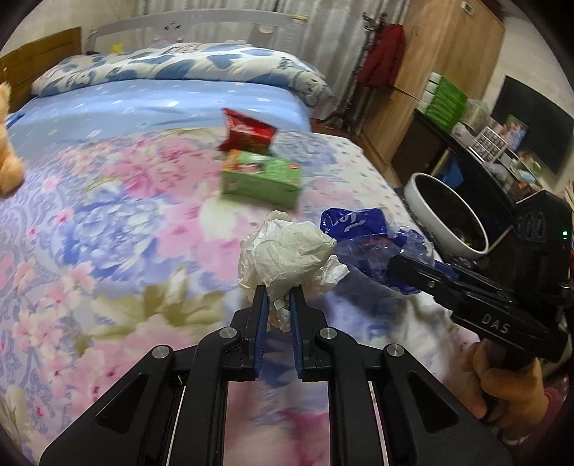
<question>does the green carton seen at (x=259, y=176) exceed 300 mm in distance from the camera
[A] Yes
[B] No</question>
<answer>[B]</answer>
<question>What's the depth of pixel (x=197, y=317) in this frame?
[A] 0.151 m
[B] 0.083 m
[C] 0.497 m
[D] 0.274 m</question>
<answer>[A]</answer>
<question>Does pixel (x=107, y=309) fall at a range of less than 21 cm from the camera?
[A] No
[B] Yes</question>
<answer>[B]</answer>
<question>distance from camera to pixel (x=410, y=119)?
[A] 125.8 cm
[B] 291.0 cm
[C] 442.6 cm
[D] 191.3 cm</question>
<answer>[A]</answer>
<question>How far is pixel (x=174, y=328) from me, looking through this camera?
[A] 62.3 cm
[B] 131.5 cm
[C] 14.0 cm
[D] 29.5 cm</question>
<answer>[C]</answer>
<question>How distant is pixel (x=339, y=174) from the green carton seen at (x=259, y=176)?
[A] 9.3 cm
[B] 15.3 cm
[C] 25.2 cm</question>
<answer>[B]</answer>
